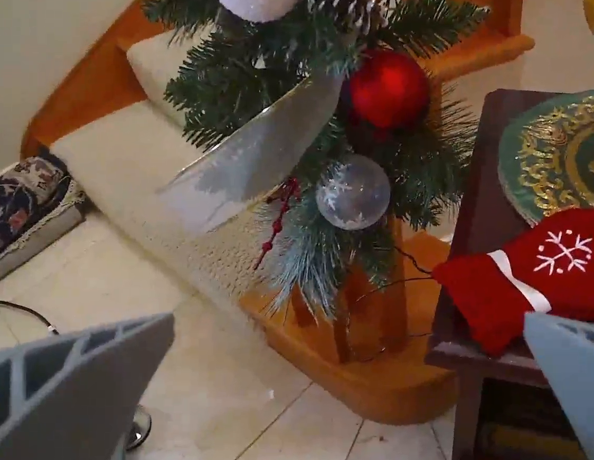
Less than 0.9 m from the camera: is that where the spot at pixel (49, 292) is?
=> no
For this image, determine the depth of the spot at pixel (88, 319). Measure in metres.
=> 1.317
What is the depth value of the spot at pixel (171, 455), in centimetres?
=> 101.0
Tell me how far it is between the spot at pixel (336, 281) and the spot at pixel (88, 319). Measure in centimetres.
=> 93.7
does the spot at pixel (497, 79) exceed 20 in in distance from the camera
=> yes
